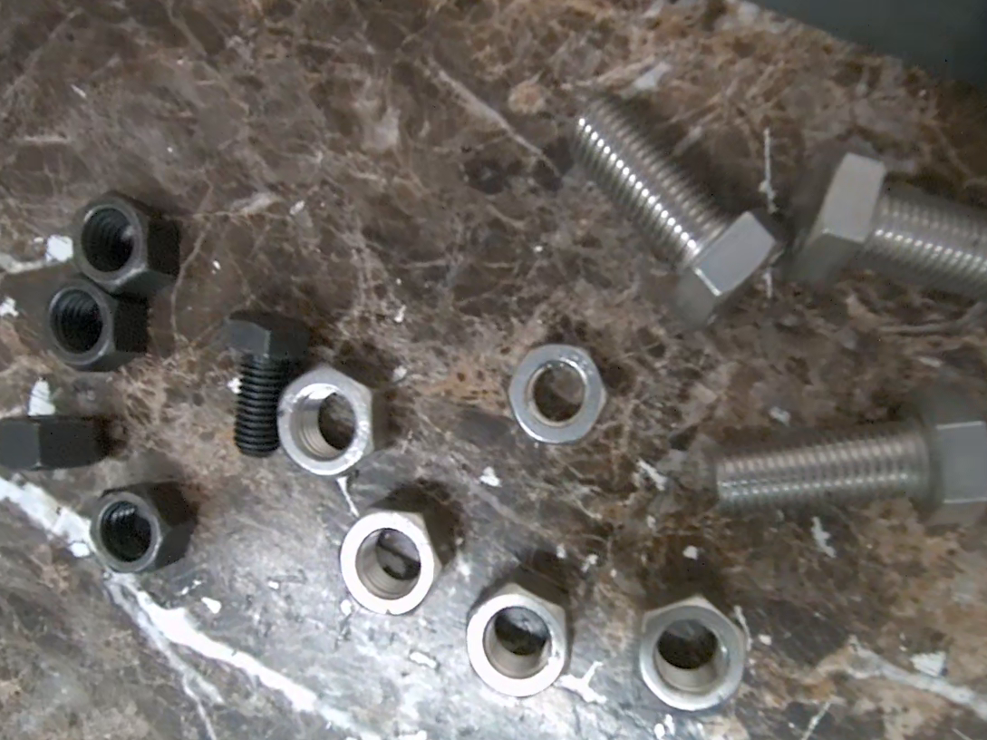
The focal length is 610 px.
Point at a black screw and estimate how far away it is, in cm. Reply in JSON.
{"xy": [269, 338], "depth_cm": 14.0}
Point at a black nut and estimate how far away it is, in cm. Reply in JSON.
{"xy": [142, 515], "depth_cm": 16.6}
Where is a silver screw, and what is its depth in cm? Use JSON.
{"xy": [928, 459], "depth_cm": 12.0}
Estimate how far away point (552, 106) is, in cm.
14.4
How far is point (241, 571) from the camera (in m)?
0.166
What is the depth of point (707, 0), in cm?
13.7
